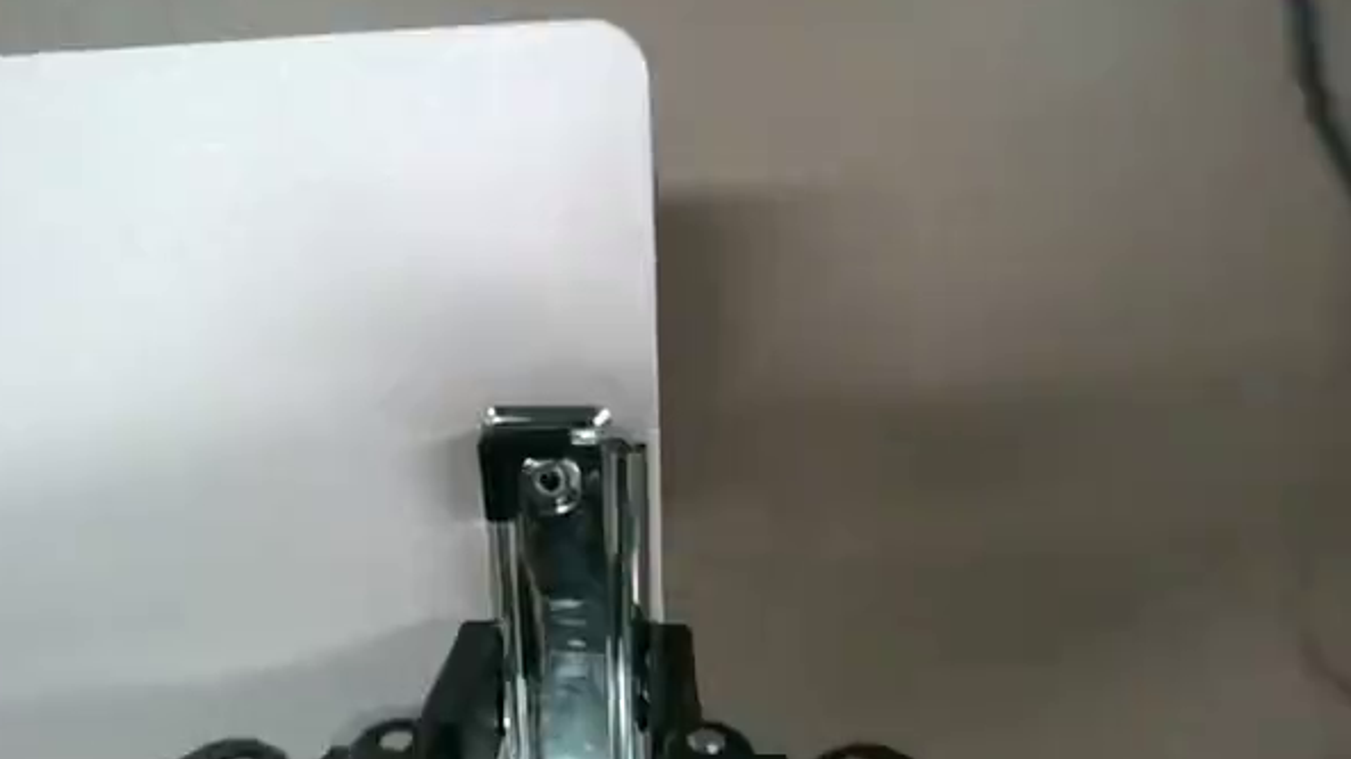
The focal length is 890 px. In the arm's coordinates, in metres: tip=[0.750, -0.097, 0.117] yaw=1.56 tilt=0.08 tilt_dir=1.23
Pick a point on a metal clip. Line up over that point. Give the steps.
Metal clip: pixel (559, 575)
Going straight down, the gripper lands at: (579, 670)
Gap right in the picture: about -0.003 m
Gap up in the picture: about 0.020 m
Picture right, in the arm's axes = (cos(yaw), sin(yaw)) = (cos(1.56), sin(1.56)) = (0.011, 1.000)
Picture up, in the arm's axes = (-sin(yaw), cos(yaw)) = (-1.000, 0.011)
Move = gap right * picture right + gap up * picture up = -0.003 * (0.011, 1.000) + 0.020 * (-1.000, 0.011) = (-0.020, -0.003) m
Target = tip + move = (0.750, -0.097) + (-0.020, -0.003) = (0.730, -0.100) m
Distance to move = sqrt((-0.020)^2 + (-0.003)^2) = 0.02022 m
Already lined up (within 0.02 m)? 0.02022 >= 0.02, so no
